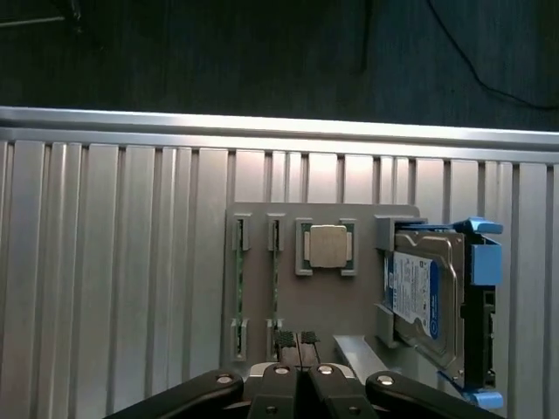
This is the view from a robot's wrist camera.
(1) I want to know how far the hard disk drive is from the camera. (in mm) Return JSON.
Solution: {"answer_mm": 271}
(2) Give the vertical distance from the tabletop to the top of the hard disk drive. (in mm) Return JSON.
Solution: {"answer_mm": 150}
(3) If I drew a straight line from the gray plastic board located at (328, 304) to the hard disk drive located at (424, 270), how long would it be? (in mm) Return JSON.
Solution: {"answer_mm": 124}
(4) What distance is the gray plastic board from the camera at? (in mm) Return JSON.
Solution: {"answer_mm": 365}
